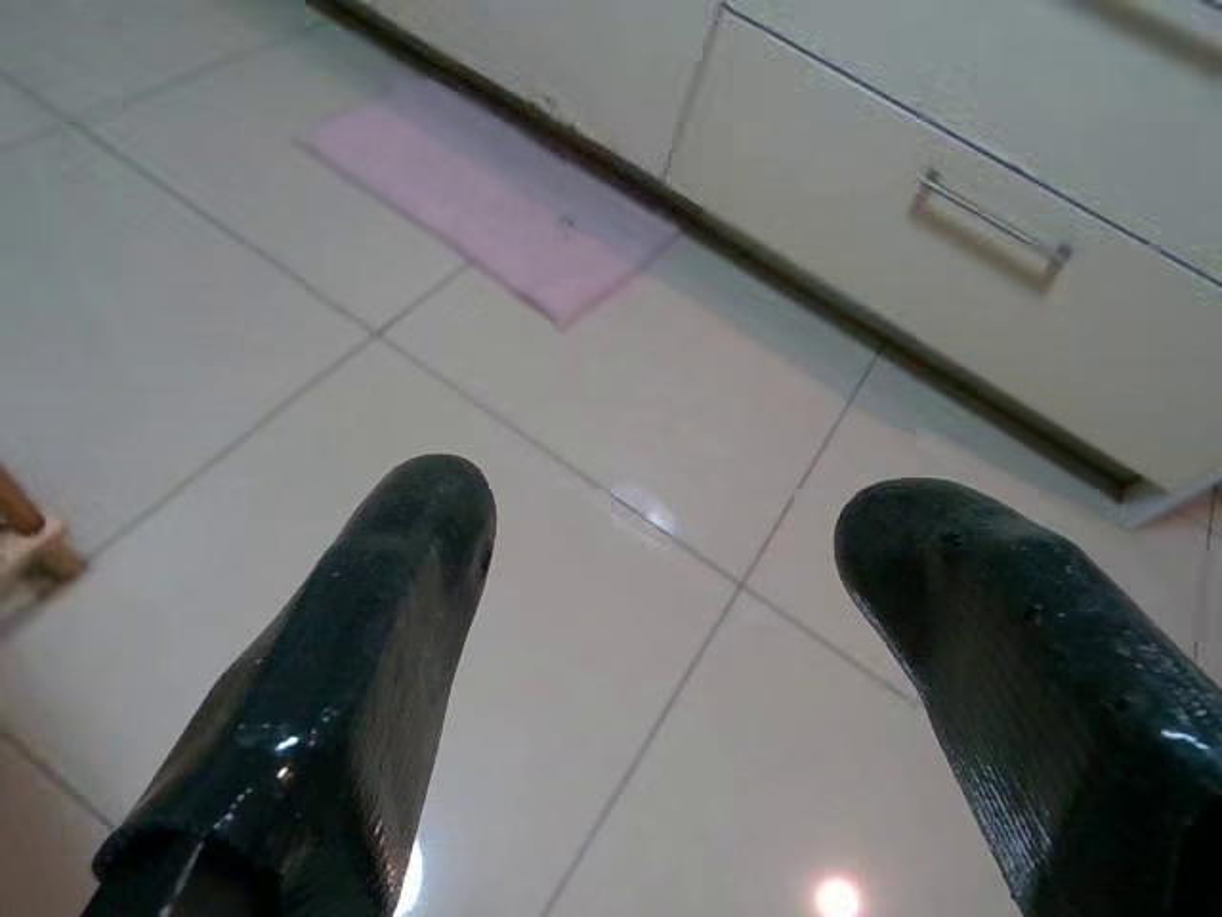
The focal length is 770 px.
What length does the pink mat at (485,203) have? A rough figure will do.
42 centimeters

